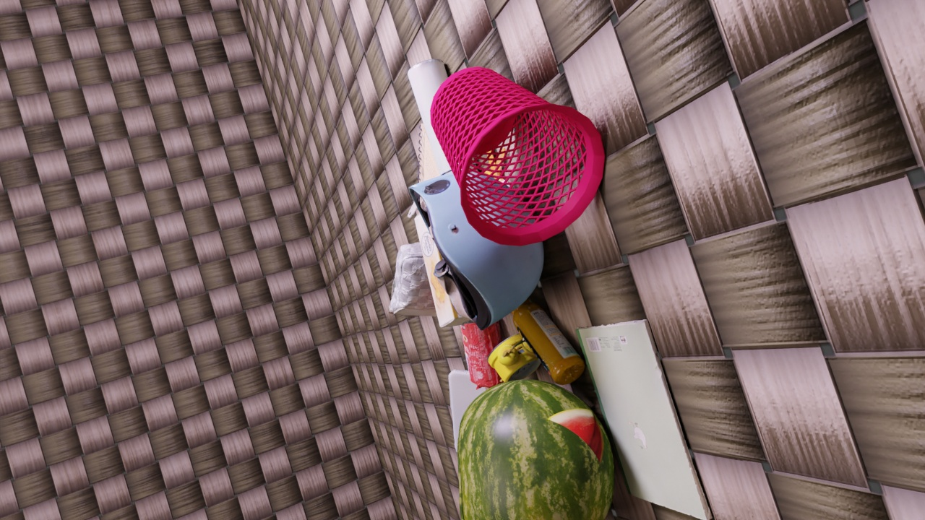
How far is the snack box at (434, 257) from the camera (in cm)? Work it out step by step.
Opposite edges: (416, 212), (465, 324)
Actual size across the line of sight: about 21.4 cm
Apparent size = sqrt((465 - 416)^2 + (324 - 212)^2) = 122 px
Focal length: about 660 px
Depth = focal length * actual size / apparent size = 660 * 21.4 / 122 = 115.8 cm
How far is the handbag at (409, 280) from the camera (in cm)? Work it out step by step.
Opposite edges: (410, 243), (412, 316)
Actual size across the line of sight: about 14.2 cm
Apparent size = sqrt((412 - 410)^2 + (316 - 243)^2) = 73 px
Depth = focal length * actual size / apparent size = 660 * 14.2 / 73 = 128.4 cm
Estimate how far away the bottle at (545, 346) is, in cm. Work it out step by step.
Opposite edges: (519, 306), (576, 380)
Actual size across the line of sight: about 14.5 cm
Apparent size = sqrt((576 - 519)^2 + (380 - 306)^2) = 93 px
Depth = focal length * actual size / apparent size = 660 * 14.5 / 93 = 102.9 cm
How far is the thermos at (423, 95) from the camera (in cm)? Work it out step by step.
Opposite edges: (416, 63), (448, 170)
Actual size across the line of sight: about 19.3 cm
Apparent size = sqrt((448 - 416)^2 + (170 - 63)^2) = 112 px
Depth = focal length * actual size / apparent size = 660 * 19.3 / 112 = 113.7 cm
